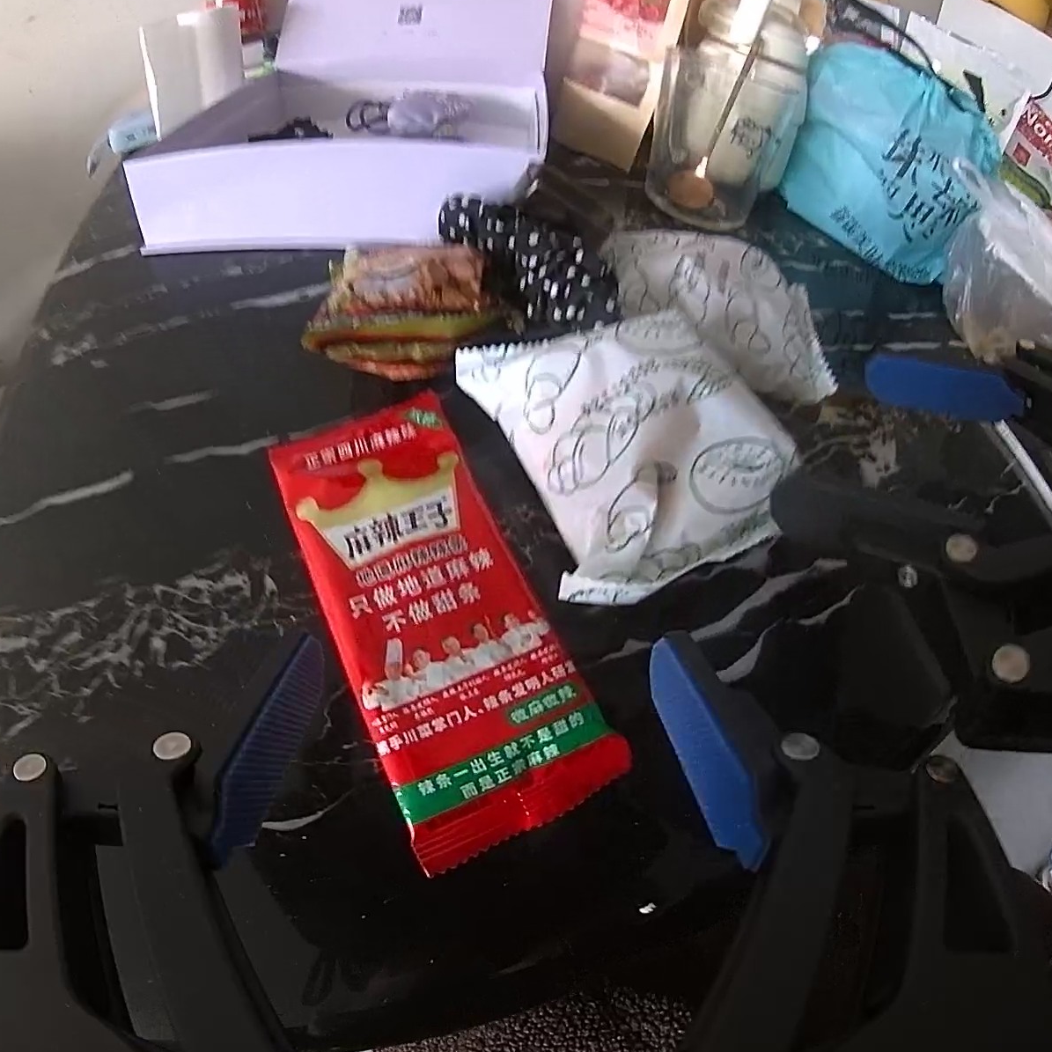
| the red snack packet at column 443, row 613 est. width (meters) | 0.055 |
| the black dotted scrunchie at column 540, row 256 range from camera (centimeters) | 18.4 |
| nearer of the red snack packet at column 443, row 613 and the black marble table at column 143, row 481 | red snack packet |
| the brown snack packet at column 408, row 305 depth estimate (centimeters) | 16.3 |
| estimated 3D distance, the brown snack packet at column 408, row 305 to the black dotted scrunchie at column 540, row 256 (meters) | 0.055 |
